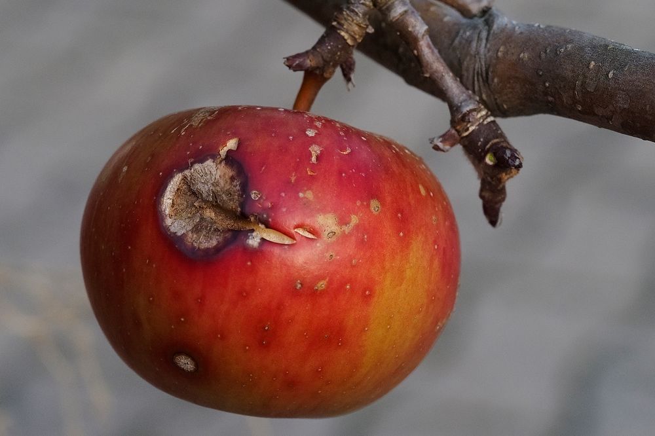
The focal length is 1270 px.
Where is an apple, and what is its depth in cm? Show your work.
Location: (269, 260)
Endpoints: (83, 234), (455, 287)
Size in the image = √((455 - 83)² + (287 - 234)²) = 376 px
Physical size ≈ 6.9 cm
Distance from the camera = focal length × physical size / size in the image = 1270 × 6.9 / 376 = 23.3 cm
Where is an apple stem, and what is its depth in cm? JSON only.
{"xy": [308, 90], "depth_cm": 25.9}
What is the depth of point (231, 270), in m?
0.225
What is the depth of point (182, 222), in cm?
23.1
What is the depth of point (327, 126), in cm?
23.5
